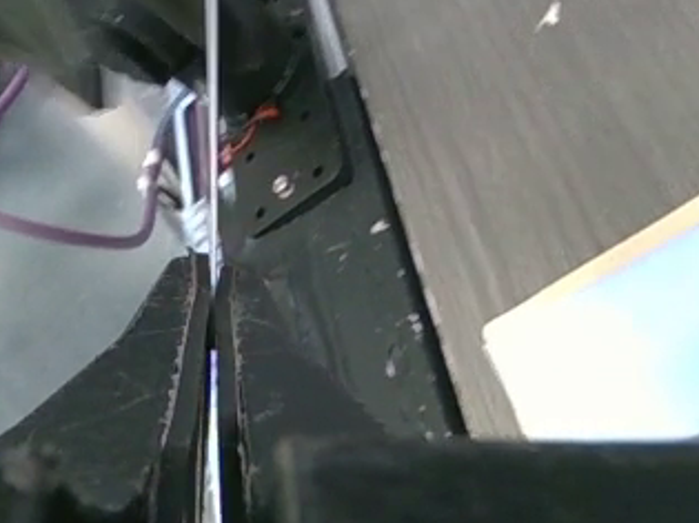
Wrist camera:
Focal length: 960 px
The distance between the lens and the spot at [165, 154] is 58.3 centimeters.
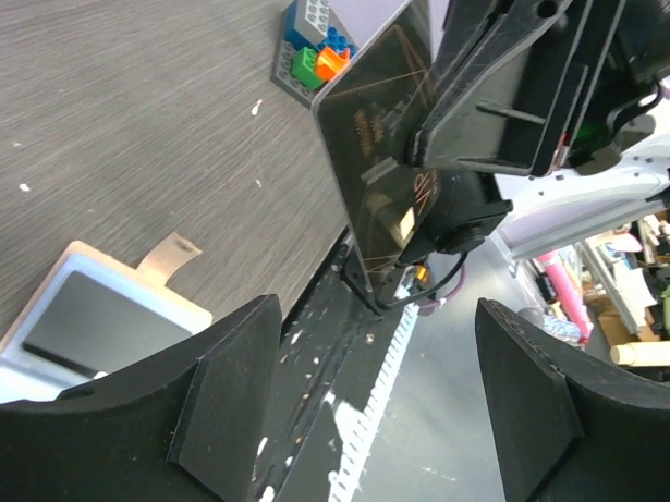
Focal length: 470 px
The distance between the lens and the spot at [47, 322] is 27.7 centimeters.
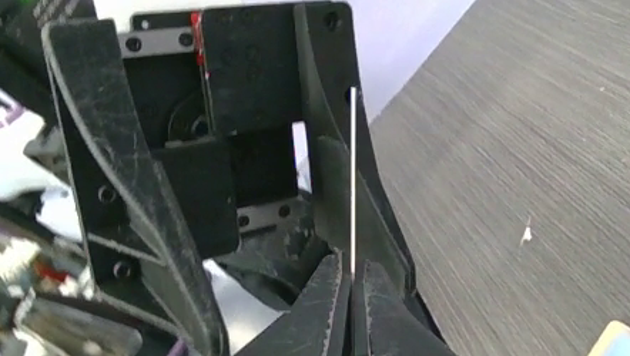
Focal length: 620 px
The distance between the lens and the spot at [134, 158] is 20.4 centimeters.
